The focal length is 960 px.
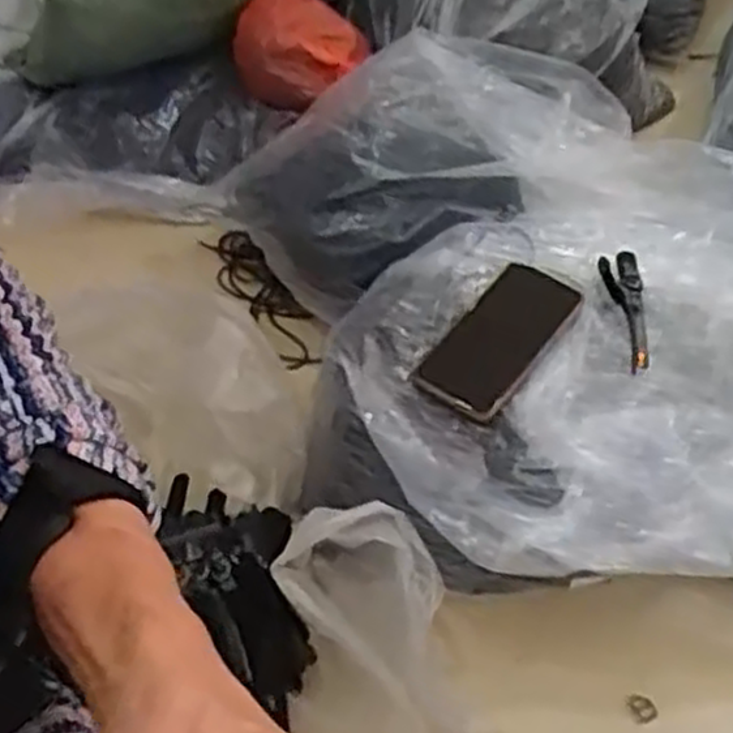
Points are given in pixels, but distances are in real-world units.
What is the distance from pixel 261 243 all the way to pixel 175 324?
250 millimetres

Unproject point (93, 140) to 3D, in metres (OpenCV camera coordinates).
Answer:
(-0.359, -0.297, 1.231)

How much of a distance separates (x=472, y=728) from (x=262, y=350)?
0.368 m

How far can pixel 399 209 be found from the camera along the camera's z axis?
0.945 m

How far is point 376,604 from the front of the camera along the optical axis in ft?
2.489

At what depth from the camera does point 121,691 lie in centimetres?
27.9

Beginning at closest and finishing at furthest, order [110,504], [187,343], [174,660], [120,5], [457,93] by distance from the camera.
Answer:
[174,660] → [110,504] → [187,343] → [457,93] → [120,5]

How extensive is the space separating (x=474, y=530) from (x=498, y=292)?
0.213 meters

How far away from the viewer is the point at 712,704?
2.655 feet

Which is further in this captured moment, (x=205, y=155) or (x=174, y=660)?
(x=205, y=155)

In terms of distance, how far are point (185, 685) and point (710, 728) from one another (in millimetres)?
652

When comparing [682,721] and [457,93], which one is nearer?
[682,721]

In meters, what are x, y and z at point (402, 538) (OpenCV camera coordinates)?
(0.028, 0.133, 0.752)

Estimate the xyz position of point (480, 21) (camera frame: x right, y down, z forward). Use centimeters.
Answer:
(15.5, -46.9, 128.8)

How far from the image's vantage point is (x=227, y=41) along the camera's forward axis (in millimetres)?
1185

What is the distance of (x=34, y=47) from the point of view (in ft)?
4.100

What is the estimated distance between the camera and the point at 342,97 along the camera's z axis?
1.113 metres

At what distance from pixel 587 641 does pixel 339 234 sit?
17.69 inches

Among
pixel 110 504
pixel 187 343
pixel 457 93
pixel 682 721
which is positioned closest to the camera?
pixel 110 504

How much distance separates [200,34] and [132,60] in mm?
101

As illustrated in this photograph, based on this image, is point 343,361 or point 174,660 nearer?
point 174,660

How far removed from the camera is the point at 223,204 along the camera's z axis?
3.735ft

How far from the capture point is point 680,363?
2.659ft
